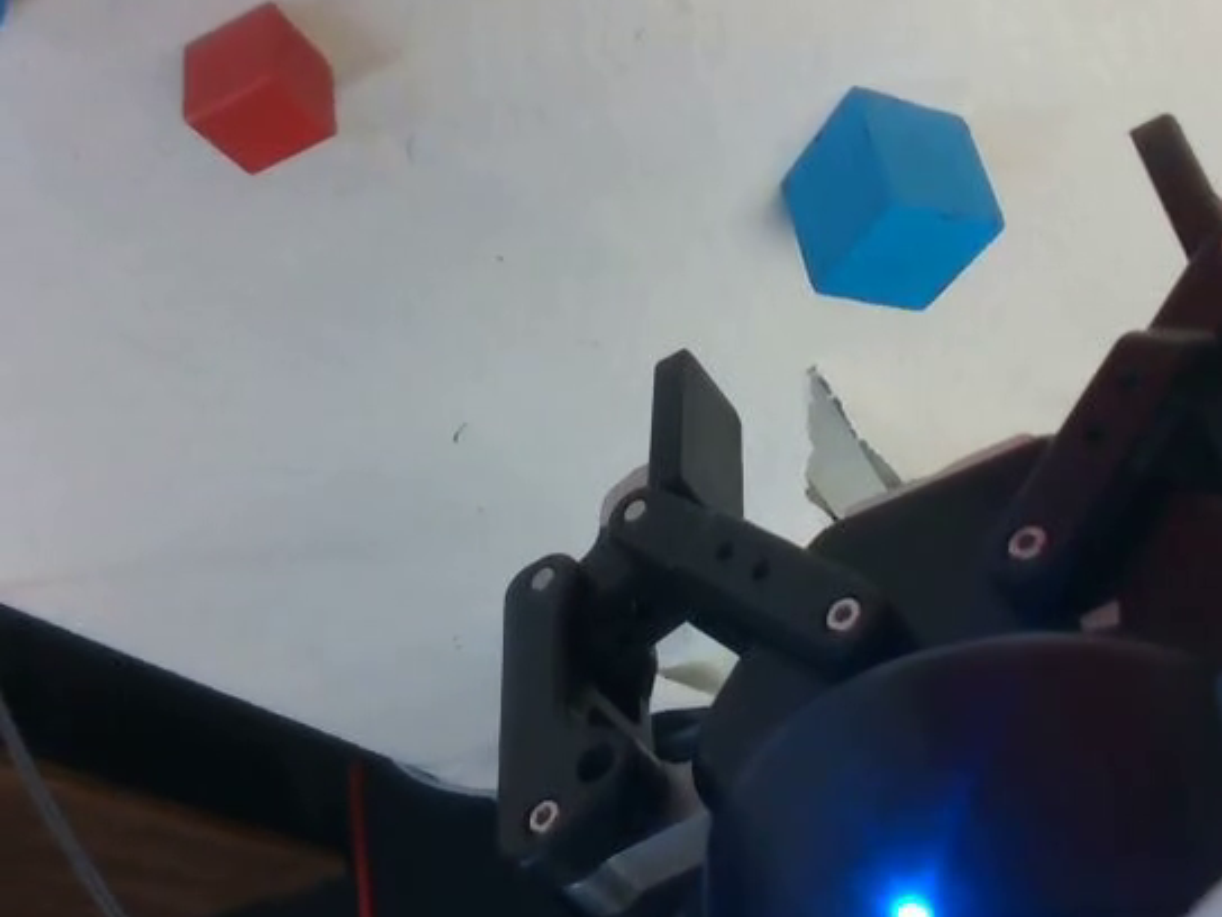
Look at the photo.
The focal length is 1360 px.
Physically speaking, which is wider, the big blue cube at (890, 194) or the small red cube at (261, 86)?
big blue cube

To reach the small red cube at (261, 86), does the big blue cube at (890, 194) need to go left or right, judging by the image?
left

